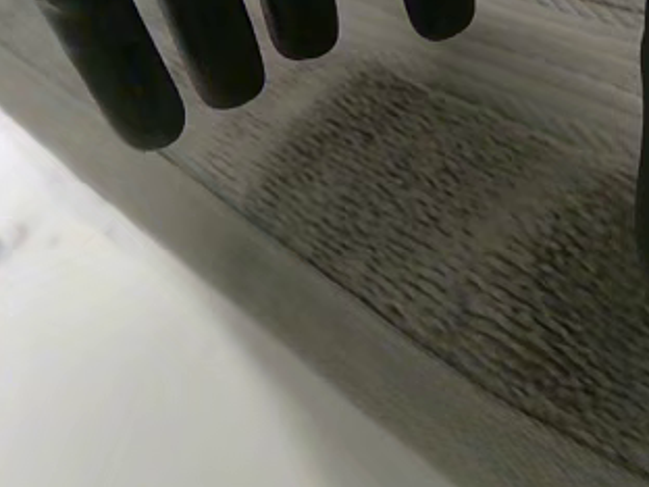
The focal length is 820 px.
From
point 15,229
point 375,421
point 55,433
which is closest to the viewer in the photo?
point 375,421

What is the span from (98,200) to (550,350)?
142mm

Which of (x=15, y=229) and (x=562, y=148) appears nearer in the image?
(x=562, y=148)

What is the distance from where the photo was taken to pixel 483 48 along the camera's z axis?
0.659 ft

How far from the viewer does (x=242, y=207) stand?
0.210 m

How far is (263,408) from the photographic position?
17.9 cm

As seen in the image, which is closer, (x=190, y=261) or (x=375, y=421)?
(x=375, y=421)

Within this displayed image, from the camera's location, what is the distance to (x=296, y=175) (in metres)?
0.207

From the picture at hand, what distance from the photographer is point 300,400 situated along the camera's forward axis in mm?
175

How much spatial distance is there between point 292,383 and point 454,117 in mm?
74

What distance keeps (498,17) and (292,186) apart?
67mm

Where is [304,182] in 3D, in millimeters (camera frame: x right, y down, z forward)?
(-5, -15, 205)

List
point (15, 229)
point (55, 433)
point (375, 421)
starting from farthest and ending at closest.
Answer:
point (15, 229) > point (55, 433) > point (375, 421)

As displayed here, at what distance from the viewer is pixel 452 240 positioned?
0.178 metres

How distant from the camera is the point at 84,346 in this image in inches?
8.52

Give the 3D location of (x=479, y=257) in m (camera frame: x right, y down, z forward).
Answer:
(0.033, 0.003, 0.173)

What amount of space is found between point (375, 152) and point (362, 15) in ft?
0.161

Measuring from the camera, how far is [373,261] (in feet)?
0.603

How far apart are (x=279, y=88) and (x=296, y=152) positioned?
26mm

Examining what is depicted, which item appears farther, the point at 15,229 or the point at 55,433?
the point at 15,229

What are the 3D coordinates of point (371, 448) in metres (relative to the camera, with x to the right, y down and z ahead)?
(0.009, 0.040, 0.162)

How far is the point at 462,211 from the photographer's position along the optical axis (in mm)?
181

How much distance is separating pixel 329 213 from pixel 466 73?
4.9 cm
